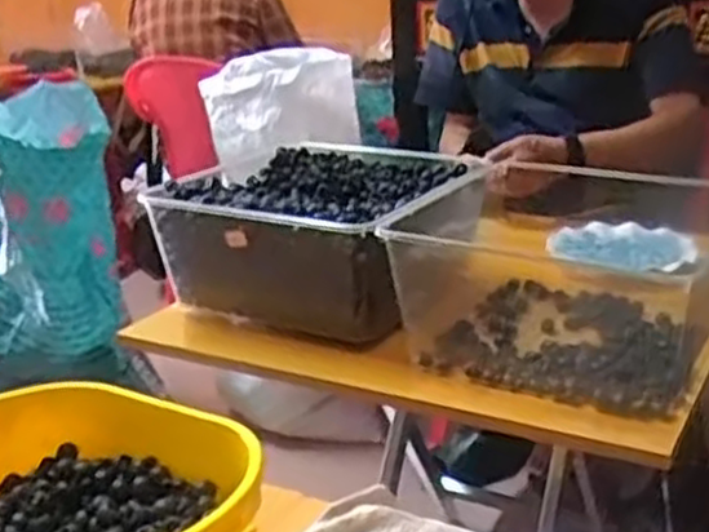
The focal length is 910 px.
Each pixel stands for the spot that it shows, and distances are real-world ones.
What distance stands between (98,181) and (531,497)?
92.2cm

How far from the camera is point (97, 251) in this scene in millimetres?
1714

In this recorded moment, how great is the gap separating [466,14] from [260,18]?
726mm

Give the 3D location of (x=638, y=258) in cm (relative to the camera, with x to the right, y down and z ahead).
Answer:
(36.4, -0.9, 113.6)

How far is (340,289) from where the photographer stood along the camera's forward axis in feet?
3.082

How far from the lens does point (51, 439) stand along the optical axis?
655 mm

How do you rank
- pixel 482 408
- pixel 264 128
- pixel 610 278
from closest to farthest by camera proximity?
1. pixel 482 408
2. pixel 610 278
3. pixel 264 128

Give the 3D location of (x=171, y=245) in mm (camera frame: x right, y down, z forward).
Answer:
(-201, -22, 1017)

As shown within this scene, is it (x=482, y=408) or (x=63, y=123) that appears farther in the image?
(x=63, y=123)

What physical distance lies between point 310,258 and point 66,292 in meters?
0.874

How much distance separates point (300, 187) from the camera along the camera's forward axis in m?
1.122

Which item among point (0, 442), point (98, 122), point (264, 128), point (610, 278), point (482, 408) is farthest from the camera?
point (98, 122)

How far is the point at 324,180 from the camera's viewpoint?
1.134 m

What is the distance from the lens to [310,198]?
43.06 inches

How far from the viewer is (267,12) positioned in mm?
2144

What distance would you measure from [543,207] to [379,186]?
14.48 inches

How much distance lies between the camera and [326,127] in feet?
5.304

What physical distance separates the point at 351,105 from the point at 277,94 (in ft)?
0.433

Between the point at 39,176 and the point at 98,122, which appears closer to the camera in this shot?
the point at 39,176

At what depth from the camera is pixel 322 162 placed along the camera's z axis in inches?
45.93

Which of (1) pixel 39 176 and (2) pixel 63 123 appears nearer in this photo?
(1) pixel 39 176

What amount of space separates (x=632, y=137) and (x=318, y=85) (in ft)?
1.778

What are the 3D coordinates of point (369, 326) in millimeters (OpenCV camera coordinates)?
(16, 63, 949)
